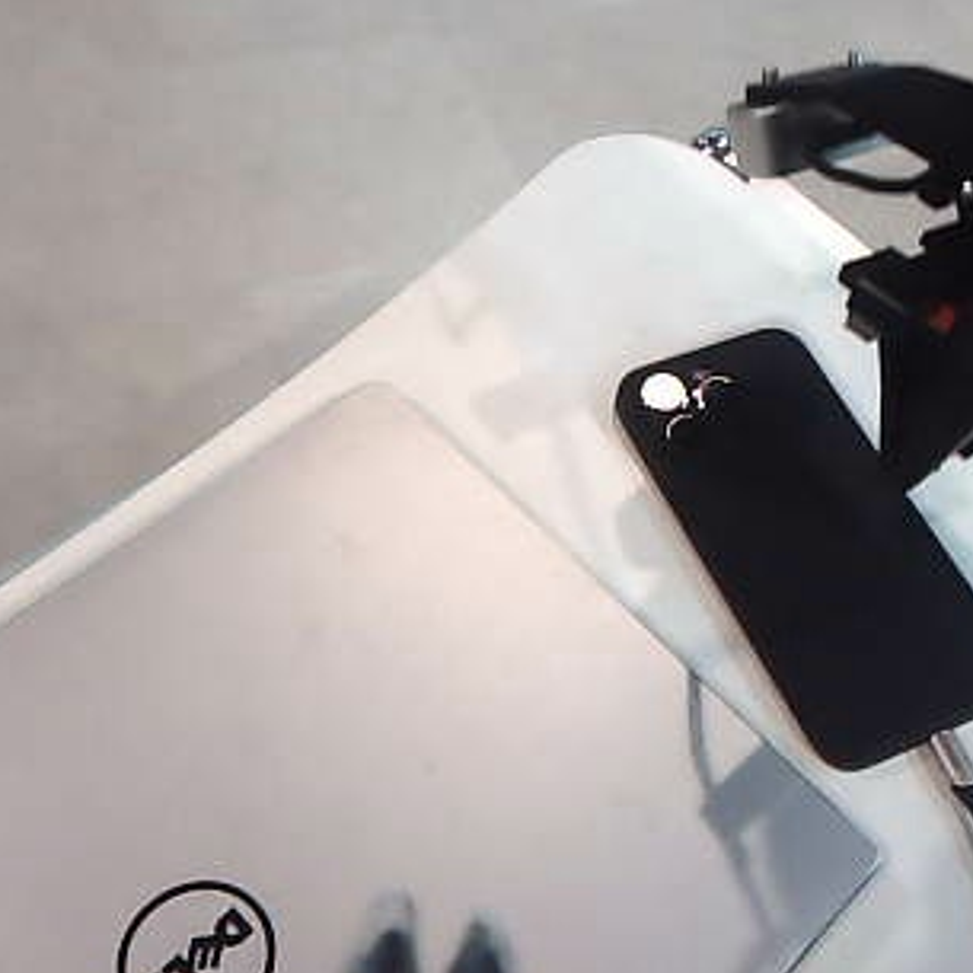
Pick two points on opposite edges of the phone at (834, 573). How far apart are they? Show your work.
Physical size ≈ 16.1 cm
Endpoints: (697, 353), (933, 732)
Size in pixels = √((933 − 697)² + (732 − 353)²) = 446 px
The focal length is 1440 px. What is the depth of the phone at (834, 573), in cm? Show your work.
Depth = focal length × physical size ÷ size in pixels = 1440 × 16.1 ÷ 446 = 52.0 cm
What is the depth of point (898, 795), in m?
0.46
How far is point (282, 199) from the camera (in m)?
1.47
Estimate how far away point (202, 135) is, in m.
1.50
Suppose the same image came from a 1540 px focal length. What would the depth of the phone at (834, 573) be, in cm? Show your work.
Depth = focal length × physical size ÷ size in pixels = 1540 × 16.1 ÷ 446 = 55.6 cm
